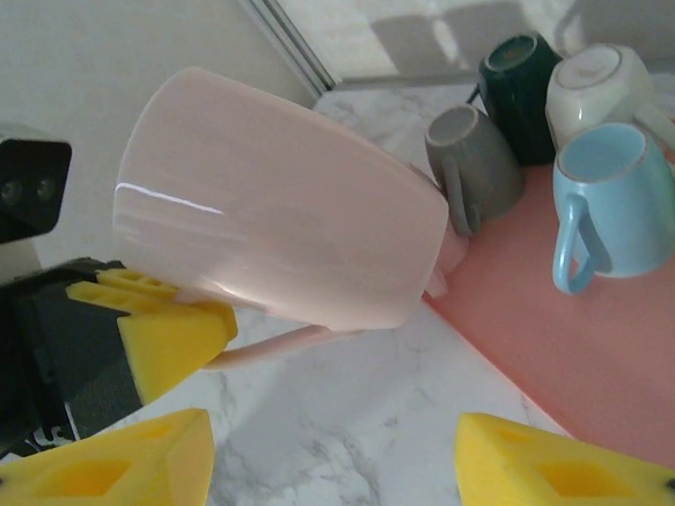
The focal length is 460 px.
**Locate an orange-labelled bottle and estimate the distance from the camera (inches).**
I don't see an orange-labelled bottle.

**Is there a light blue mug in view?**
Yep

**Please report the distance between the lens and the spot at (164, 75). Tell me briefly.**
The spot at (164, 75) sits about 27.6 inches away.

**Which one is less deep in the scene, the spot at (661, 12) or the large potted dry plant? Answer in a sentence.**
I don't see the large potted dry plant anywhere in the frame.

**Which has more distance from the camera: the spot at (309, 290) or the cream mug @ (603, 92)? Tell me briefly.**
The cream mug @ (603, 92) is farther.

